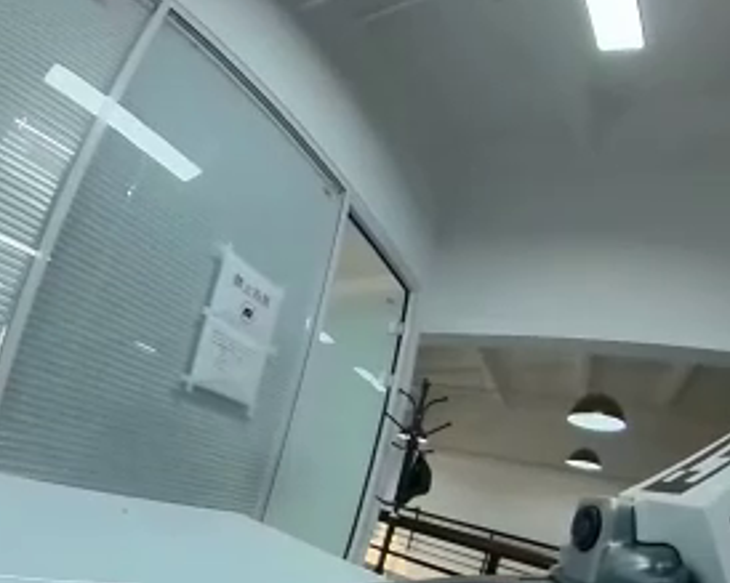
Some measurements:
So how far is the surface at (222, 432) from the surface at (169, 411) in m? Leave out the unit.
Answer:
0.24
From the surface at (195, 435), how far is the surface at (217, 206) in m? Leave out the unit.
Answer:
0.73
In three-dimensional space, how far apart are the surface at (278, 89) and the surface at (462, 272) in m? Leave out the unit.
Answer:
1.68
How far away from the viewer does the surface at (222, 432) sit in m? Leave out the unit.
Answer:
1.18
